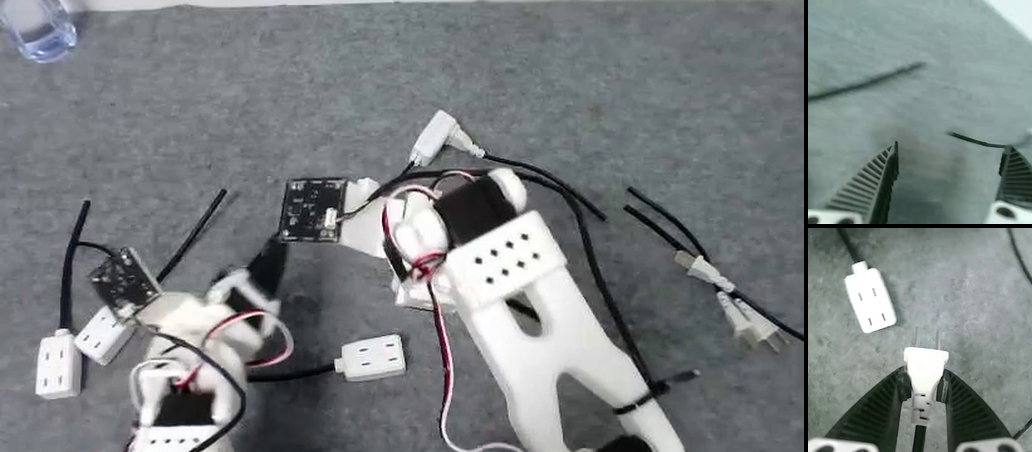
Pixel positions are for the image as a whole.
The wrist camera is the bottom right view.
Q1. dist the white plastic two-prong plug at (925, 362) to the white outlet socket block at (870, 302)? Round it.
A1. 4 inches

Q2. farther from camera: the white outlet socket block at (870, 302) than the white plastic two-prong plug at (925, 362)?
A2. yes

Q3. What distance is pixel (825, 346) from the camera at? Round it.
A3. 8 inches

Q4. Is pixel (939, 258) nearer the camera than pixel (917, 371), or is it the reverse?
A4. pixel (917, 371)

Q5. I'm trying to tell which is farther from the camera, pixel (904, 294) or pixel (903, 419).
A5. pixel (903, 419)

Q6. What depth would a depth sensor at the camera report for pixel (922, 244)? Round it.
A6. 8 inches

